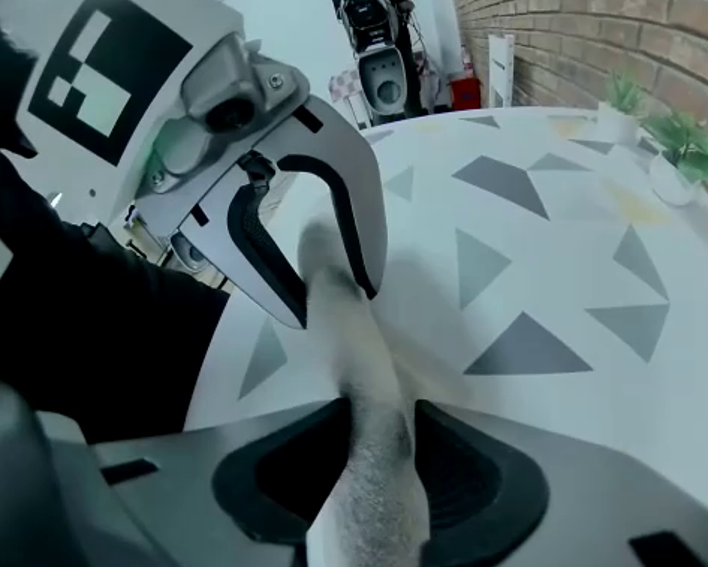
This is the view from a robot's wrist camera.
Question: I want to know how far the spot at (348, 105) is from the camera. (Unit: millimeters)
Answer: About 1836 millimeters.

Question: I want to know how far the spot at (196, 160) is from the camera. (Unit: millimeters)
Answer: About 84 millimeters.

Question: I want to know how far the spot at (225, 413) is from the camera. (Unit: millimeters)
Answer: About 168 millimeters.

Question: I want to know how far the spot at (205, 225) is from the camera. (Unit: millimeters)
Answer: About 106 millimeters.

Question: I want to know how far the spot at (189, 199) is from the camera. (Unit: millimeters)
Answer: About 99 millimeters.

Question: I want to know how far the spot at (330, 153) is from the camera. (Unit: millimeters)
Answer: About 101 millimeters.

